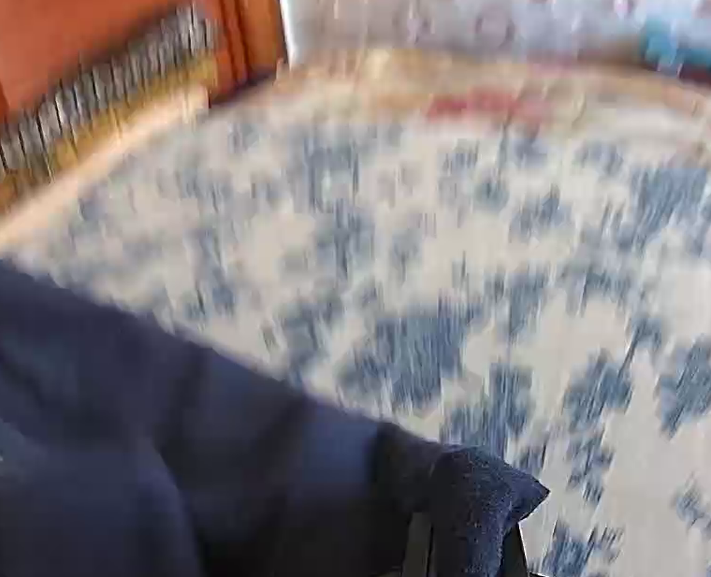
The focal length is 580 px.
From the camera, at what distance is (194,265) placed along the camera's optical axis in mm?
328

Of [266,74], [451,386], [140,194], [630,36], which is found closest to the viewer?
[451,386]

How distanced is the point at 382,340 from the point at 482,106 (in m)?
1.028

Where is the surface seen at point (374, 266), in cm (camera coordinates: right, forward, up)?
(0.9, 29.2, 1.1)

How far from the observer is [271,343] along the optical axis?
0.258 m

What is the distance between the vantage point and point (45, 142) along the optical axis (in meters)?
0.395

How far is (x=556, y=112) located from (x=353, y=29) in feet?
4.366

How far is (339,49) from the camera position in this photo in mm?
2231

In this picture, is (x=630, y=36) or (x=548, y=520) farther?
(x=630, y=36)

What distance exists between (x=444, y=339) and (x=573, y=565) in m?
0.111

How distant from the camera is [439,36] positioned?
6.620 ft

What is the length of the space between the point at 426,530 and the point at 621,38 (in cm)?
203.6

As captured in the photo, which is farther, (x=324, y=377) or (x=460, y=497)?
(x=324, y=377)

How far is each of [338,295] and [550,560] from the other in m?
0.162

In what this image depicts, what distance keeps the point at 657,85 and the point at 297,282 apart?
4.004 feet

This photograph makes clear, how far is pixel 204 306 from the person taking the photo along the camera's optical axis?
29.5 cm

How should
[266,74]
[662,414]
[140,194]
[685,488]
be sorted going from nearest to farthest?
[685,488] → [662,414] → [140,194] → [266,74]

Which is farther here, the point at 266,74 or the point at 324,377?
the point at 266,74

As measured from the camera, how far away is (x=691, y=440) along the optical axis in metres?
0.175

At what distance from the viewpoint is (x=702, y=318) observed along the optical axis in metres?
0.223

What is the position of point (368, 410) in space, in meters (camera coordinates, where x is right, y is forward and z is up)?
(0.004, 0.216, -0.046)

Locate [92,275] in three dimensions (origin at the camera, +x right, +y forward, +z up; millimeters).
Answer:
(-171, 348, 14)

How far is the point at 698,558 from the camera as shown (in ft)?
0.456
